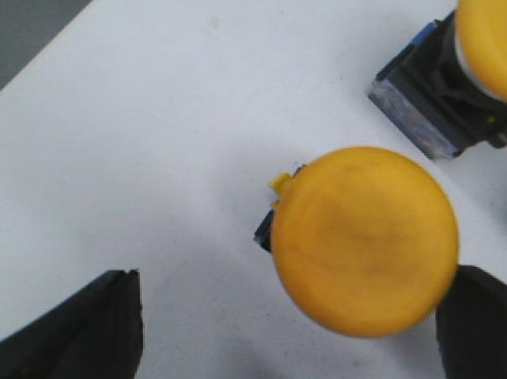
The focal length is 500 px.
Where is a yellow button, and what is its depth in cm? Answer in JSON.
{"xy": [364, 227], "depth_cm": 9.9}
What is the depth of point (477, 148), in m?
0.18
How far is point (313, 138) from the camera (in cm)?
17.6
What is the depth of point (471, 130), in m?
0.14
